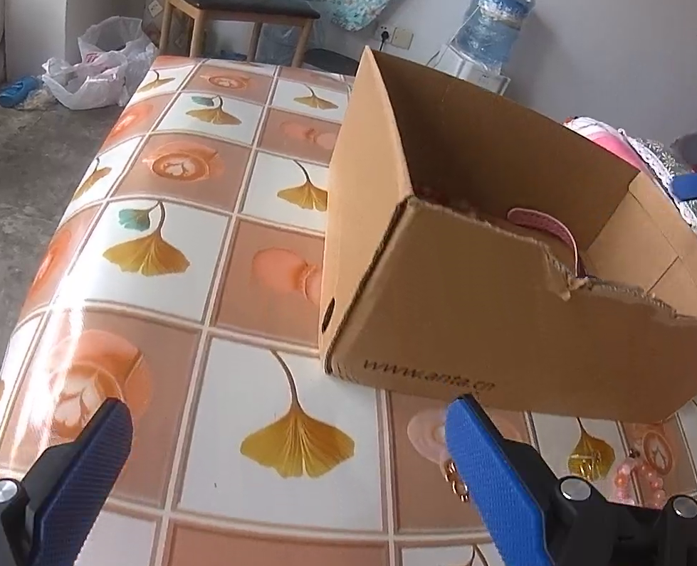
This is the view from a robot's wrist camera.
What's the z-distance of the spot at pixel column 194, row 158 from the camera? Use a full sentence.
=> From the lens, the spot at pixel column 194, row 158 is about 32.2 centimetres away.
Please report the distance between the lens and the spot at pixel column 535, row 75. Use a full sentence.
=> From where the picture was taken, the spot at pixel column 535, row 75 is about 186.5 centimetres away.
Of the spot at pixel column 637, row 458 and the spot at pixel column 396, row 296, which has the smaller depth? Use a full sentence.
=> Looking at the spot at pixel column 637, row 458 and the spot at pixel column 396, row 296, the camera sits closer to the spot at pixel column 396, row 296.
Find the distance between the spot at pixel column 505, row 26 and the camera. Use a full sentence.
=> The distance from the camera to the spot at pixel column 505, row 26 is 152.1 centimetres.
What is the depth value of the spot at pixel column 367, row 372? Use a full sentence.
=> The range from the camera to the spot at pixel column 367, row 372 is 21.9 centimetres.
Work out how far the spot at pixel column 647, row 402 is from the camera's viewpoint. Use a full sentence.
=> The spot at pixel column 647, row 402 has a depth from the camera of 24.6 centimetres.
